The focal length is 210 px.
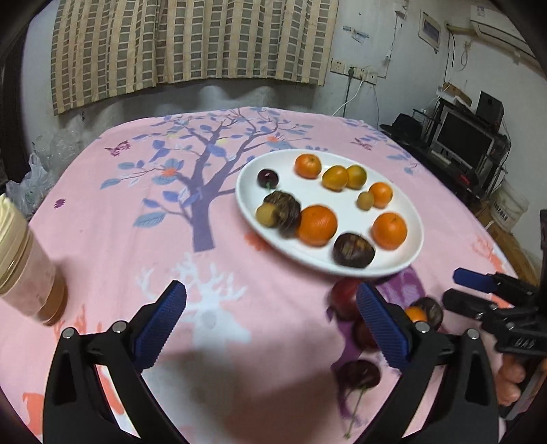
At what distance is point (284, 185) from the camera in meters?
0.30

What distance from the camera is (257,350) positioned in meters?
0.14

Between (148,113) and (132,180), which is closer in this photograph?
(132,180)

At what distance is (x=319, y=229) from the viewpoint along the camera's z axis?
0.664 ft

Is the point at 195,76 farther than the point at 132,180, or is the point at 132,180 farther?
the point at 195,76

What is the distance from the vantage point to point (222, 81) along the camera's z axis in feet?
2.68

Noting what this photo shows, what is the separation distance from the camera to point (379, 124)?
1.15 meters

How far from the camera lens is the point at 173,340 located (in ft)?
0.46

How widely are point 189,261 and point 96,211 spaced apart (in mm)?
176

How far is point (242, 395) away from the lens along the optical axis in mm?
116

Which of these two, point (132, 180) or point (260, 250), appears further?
point (132, 180)

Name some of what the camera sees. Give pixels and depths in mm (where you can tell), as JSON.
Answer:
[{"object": "white plate", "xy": [415, 246], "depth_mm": 204}, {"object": "plum", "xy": [345, 297], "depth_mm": 158}, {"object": "cherry", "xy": [359, 376], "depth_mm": 116}, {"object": "cream lid", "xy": [9, 240]}, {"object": "pink tree-print tablecloth", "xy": [171, 191], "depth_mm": 272}]

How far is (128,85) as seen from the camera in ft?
1.88

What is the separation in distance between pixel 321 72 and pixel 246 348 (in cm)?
106.2

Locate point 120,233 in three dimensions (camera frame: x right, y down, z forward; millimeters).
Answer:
(-179, 10, 206)

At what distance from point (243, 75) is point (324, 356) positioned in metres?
1.01

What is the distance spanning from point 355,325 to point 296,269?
0.262 feet

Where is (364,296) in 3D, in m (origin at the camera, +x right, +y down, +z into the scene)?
(0.050, 0.038, 0.099)
